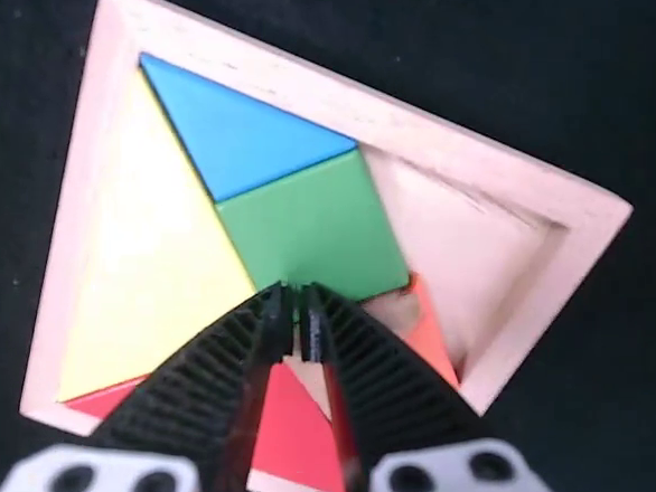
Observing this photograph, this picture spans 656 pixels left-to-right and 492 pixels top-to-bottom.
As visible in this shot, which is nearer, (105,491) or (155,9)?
(105,491)

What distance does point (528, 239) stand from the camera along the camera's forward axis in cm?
12.7

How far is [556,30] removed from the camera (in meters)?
0.111

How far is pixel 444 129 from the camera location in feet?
0.369

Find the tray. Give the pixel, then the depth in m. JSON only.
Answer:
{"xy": [344, 109], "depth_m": 0.111}

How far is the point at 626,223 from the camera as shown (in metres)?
0.128

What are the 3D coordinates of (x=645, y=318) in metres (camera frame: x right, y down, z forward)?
(0.086, 0.020, 0.139)

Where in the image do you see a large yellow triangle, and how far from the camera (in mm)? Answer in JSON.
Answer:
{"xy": [143, 275], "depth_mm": 133}

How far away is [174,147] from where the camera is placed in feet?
0.390

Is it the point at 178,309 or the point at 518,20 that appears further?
the point at 178,309

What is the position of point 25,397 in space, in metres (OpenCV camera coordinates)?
(-0.086, 0.043, 0.146)

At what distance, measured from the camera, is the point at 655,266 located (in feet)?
0.437

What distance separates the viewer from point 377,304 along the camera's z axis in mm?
133

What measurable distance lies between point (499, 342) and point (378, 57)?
0.078 meters

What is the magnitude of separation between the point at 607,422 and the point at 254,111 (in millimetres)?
136

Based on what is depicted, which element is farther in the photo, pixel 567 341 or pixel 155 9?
pixel 567 341

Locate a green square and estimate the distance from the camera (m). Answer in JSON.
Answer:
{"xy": [311, 224], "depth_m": 0.123}

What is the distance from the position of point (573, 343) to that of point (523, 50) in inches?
3.19

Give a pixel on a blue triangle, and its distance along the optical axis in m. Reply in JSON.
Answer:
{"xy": [237, 134], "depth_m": 0.115}

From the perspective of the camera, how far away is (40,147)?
124mm

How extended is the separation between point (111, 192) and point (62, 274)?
0.027 meters
